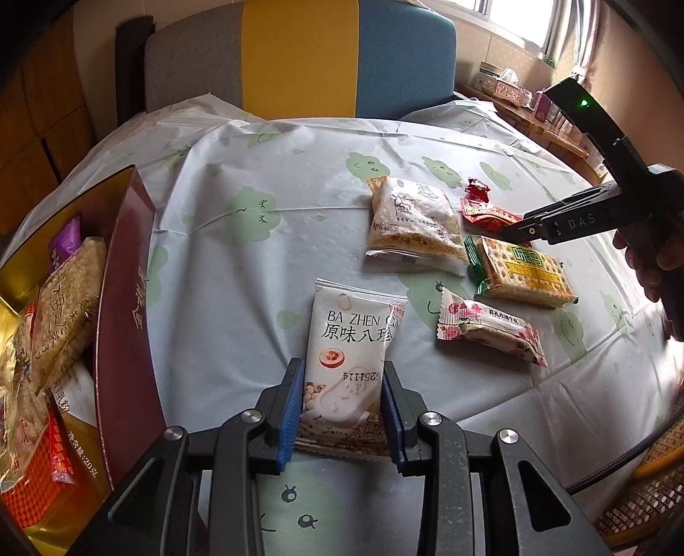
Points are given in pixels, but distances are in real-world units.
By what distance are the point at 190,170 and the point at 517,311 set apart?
1.061 feet

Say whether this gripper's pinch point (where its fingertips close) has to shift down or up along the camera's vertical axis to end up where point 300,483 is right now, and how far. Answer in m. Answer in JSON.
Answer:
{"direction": "down", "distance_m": 0.045}

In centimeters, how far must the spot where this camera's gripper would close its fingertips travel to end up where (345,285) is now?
5.0

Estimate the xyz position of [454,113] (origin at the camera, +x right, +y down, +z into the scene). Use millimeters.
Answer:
(380, -616, 651)

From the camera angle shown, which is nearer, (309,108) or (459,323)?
(459,323)

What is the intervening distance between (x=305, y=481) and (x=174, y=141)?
44.3 centimetres

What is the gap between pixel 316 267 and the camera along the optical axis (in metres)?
0.16

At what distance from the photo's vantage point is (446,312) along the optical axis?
144mm

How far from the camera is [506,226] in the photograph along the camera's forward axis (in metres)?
0.20

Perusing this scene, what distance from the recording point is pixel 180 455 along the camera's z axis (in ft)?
0.18

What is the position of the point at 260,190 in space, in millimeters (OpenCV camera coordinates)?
(-67, -92, 203)

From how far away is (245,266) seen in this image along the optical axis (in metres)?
0.16

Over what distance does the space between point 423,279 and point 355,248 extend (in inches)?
1.96

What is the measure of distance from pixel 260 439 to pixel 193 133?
1.440 ft

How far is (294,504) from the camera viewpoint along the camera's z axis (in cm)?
8.7

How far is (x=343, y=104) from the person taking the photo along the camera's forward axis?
69.9cm

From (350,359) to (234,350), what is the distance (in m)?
0.06

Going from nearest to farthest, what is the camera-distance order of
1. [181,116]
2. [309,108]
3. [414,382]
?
[414,382]
[181,116]
[309,108]

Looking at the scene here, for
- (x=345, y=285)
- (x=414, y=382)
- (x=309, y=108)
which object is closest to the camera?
(x=414, y=382)

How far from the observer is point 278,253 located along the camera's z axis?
6.51 inches

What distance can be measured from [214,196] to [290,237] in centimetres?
9.2

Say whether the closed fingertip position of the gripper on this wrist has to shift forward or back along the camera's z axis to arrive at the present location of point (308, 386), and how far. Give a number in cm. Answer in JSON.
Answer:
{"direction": "back", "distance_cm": 2.1}

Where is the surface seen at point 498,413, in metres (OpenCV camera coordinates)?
(0.088, 0.064, 0.116)

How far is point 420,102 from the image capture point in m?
0.70

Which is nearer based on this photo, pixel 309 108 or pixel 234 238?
pixel 234 238

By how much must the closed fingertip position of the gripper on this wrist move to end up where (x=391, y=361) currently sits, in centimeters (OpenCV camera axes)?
(2.7, -0.2, 0.1)

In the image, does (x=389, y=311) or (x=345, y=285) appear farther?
(x=345, y=285)
